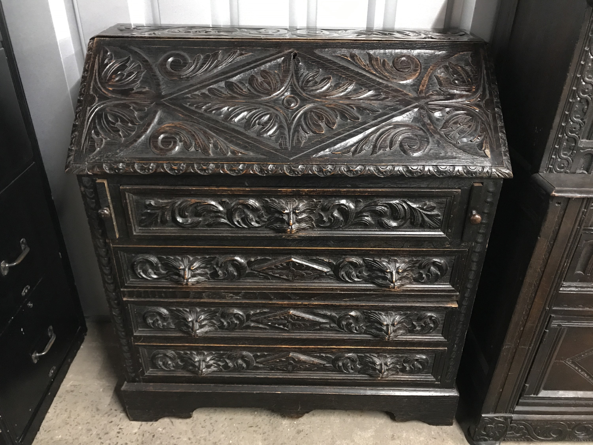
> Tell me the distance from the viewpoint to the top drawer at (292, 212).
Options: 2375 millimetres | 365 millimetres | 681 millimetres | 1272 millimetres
1272 millimetres
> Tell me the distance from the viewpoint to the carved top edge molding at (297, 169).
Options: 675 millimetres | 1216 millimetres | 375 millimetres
1216 millimetres
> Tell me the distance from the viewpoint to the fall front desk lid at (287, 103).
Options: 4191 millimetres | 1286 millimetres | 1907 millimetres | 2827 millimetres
1286 millimetres
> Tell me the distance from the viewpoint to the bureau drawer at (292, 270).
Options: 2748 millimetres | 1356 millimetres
1356 millimetres
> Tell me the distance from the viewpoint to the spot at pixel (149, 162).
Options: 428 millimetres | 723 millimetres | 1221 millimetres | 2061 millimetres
1221 millimetres
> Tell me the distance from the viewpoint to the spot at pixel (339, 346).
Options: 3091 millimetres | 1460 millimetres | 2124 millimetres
1460 millimetres
